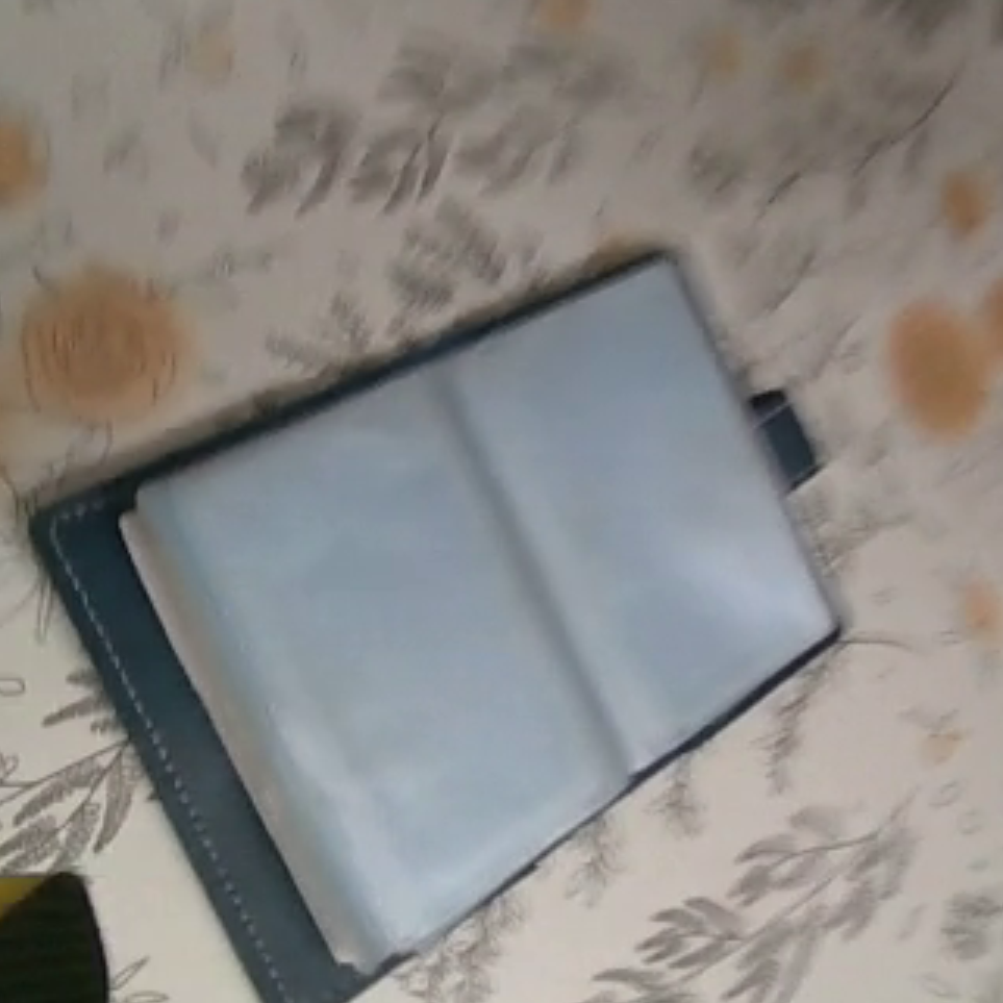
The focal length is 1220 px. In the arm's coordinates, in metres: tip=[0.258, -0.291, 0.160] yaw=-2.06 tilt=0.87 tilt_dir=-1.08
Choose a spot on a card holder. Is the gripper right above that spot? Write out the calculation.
Card holder: at (298, 976)
Where the gripper would land: (148, 848)
Gap right in the picture ≈ 0.027 m
Gap up in the picture ≈ -0.023 m
Picture right, in the arm's axes = (cos(yaw), sin(yaw)) = (cos(-2.06), sin(-2.06)) = (-0.470, -0.883)
Picture up, in the arm's axes = (-sin(yaw), cos(yaw)) = (0.883, -0.470)
Move = gap right × picture right + gap up × picture up = 0.027 × (-0.470, -0.883) + (-0.023) × (0.883, -0.470) = (-0.033, -0.013) m
Target = tip + move = (0.258, -0.291) + (-0.033, -0.013) = (0.225, -0.304) m
Distance to move = √((-0.033)² + (-0.013)²) = 0.035 m
Lined up (within 0.02 m)? 0.035 ≥ 0.02, so no
